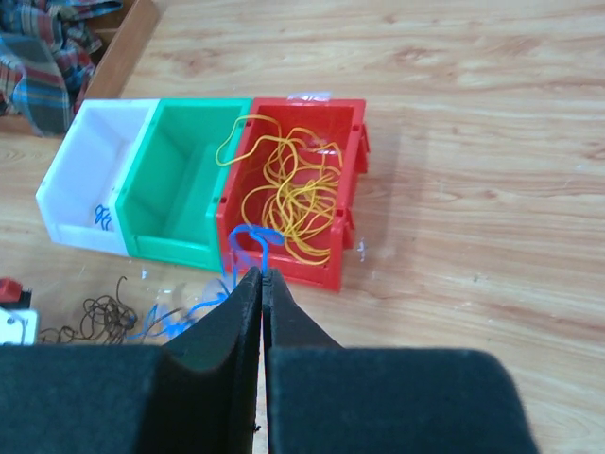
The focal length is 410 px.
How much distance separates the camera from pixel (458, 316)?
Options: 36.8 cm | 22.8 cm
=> 36.8 cm
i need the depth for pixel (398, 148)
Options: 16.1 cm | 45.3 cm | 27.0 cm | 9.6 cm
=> 45.3 cm
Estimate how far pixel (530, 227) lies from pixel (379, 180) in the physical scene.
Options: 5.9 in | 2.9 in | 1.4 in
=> 5.9 in
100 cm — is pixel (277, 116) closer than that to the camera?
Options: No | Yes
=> Yes
